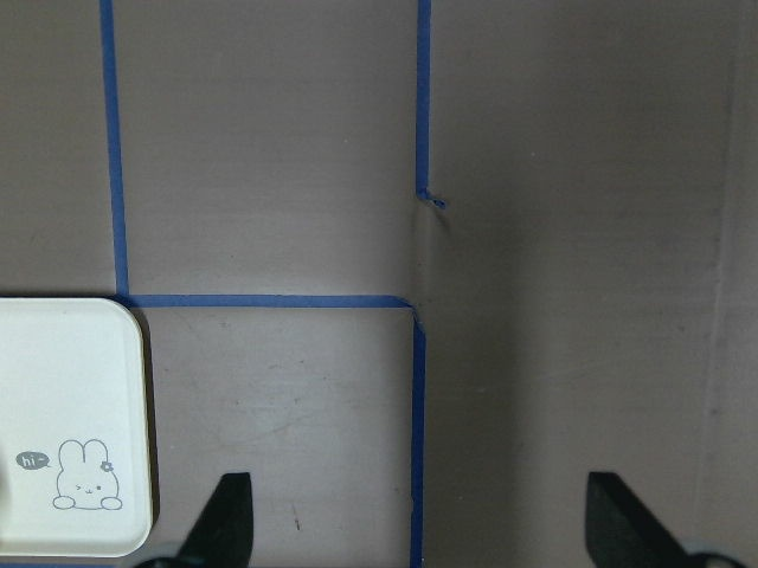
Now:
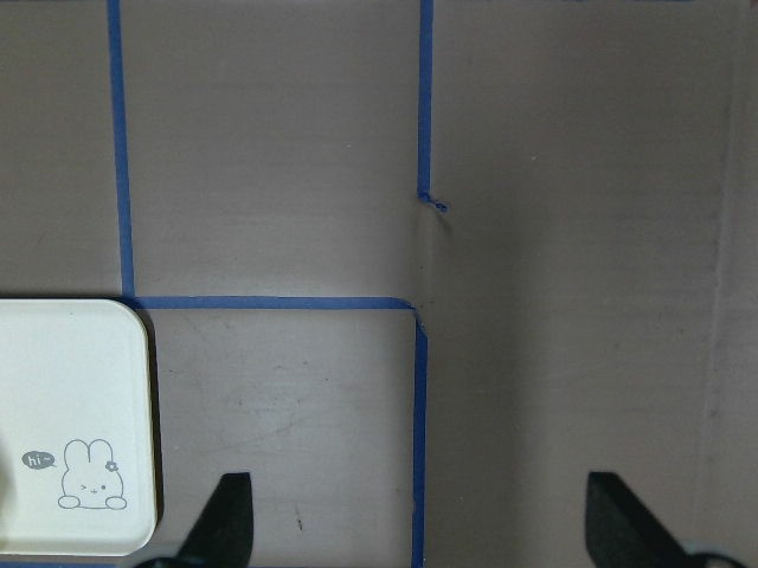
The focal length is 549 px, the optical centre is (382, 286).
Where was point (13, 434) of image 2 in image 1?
[6, 435]
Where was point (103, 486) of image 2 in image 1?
[98, 487]
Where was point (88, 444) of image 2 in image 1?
[83, 444]
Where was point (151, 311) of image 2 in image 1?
[145, 310]
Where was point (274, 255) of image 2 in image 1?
[270, 252]
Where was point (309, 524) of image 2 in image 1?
[307, 524]
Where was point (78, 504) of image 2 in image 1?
[73, 505]
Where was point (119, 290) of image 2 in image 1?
[113, 289]
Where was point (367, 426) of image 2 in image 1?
[365, 425]
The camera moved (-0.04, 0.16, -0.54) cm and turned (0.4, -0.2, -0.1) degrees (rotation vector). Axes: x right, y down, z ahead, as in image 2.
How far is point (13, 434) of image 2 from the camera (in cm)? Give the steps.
Match in image 1: (6, 435)
Lens distortion: small
Without the rotation = (6, 435) rotated by (-0.4, 0.2, 0.1) degrees = (8, 438)
Parallax in x = 8 - 13 = -5 px, too small to triangulate
Estimated depth: about 46.6 cm
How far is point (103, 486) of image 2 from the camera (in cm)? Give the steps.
Match in image 1: (98, 487)
Lens distortion: small
Without the rotation = (98, 487) rotated by (-0.4, 0.2, 0.1) degrees = (99, 490)
Parallax in x = 99 - 103 = -4 px, too small to triangulate
Estimated depth: about 47.1 cm
